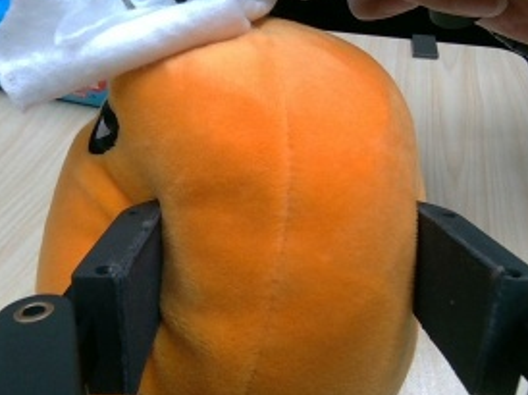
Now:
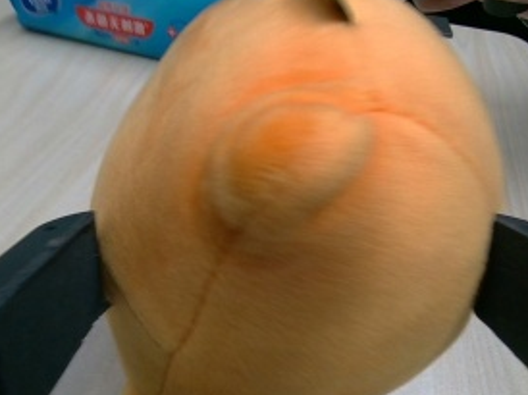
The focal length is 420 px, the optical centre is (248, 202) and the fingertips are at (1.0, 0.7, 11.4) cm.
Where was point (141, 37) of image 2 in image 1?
[97, 91]
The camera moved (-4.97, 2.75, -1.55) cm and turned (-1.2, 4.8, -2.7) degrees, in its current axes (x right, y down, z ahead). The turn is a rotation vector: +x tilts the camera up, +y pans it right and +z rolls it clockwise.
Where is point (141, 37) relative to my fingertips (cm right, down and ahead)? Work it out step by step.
Same point in image 1: (97, 91)
Lens distortion: small
Corrected for the turn = (97, 91) rotated by (1.2, -4.8, 2.7) degrees = (61, 69)
Parallax in x = 61 - 141 = -80 px
Pixels from centre = 61 - 248 = -187 px
Depth = (focal length * move right - pixels from centre * move ahead) / parallax = (420 * (-4.97) - (-187) * (-1.55)) / (-80) = (-2087.4 - 289.85) / (-80) = -2377.25 / (-80) = 29.7 cm
Right of the camera = (x - centre x) * depth / focal length = (141 - 248) * 29.7 / 420 = -7.6 cm
Down from the camera = (y - centre y) * depth / focal length = (37 - 202) * 29.7 / 420 = -11.7 cm
Offset = (right, down, depth) - fingertips = (-7.6, -11.7, 29.7) - (1.0, 0.7, 11.4) = (-8.6, -12.4, 18.3) cm
Between the fingers? no
